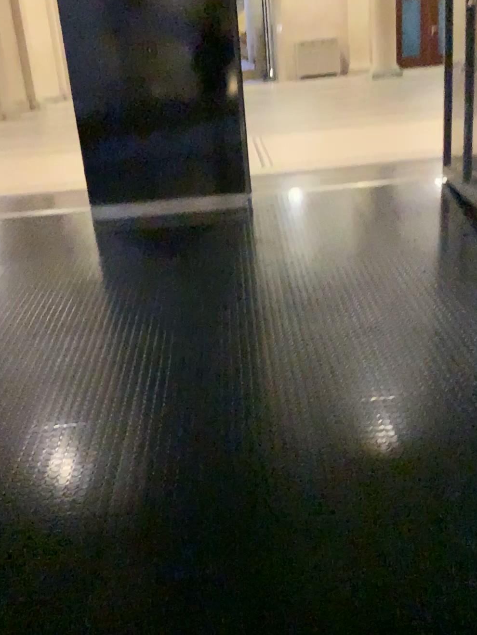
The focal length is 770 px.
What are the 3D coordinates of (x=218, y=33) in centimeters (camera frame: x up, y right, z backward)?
(172, -13, -474)

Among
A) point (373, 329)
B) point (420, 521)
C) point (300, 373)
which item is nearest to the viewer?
point (420, 521)

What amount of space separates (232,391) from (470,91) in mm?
2293

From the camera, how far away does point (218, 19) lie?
4.71m

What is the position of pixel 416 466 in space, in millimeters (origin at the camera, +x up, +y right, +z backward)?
(-429, 510, -2185)

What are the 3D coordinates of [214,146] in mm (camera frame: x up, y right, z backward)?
(1088, -154, -4920)

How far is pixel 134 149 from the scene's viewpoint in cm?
498

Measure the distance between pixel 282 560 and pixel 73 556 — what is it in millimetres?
530

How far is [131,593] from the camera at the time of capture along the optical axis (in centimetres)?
178

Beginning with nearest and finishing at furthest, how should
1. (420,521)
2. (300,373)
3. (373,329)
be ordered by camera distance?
(420,521) < (300,373) < (373,329)

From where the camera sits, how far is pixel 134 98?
4.86 metres

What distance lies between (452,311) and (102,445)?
61.7 inches

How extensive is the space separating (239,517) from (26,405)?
40.2 inches

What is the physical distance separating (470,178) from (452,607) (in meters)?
2.90

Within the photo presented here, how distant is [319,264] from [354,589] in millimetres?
2377

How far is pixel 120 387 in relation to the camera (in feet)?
9.05

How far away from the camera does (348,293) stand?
11.6ft

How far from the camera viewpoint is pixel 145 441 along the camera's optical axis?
2.41 m

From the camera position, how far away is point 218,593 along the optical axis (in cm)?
176

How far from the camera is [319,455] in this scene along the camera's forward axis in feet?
7.47

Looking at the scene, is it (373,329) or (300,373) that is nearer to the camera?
(300,373)
